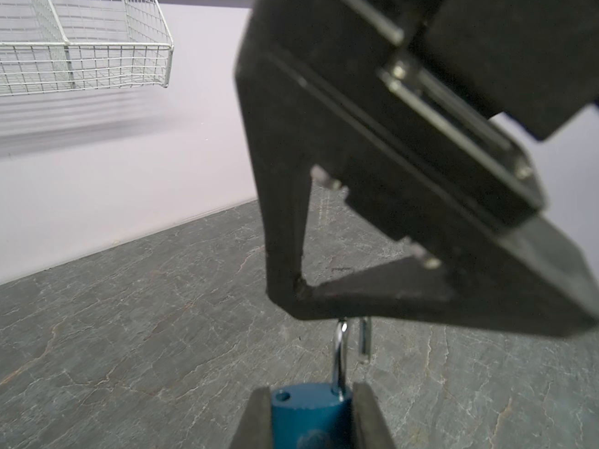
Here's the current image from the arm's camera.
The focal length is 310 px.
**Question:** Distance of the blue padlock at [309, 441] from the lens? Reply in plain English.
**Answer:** From the lens, the blue padlock at [309, 441] is about 79 millimeters away.

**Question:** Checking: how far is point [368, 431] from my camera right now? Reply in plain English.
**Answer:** The z-distance from the camera to point [368, 431] is 72 millimeters.

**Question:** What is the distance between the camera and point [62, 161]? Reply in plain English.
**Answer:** The distance between the lens and point [62, 161] is 496 millimeters.

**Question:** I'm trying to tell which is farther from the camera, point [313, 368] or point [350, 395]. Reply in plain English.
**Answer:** Between point [313, 368] and point [350, 395], the object deeper in the scene is point [313, 368].

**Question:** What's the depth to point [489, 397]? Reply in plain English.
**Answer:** The depth of point [489, 397] is 349 millimeters.

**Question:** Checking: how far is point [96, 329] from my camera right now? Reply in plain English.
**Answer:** The distance between the lens and point [96, 329] is 408 millimeters.

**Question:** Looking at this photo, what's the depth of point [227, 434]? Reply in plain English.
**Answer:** The depth at point [227, 434] is 309 millimeters.

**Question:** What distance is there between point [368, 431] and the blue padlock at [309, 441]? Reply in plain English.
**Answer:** The 3D distance between point [368, 431] and the blue padlock at [309, 441] comes to 17 millimeters.

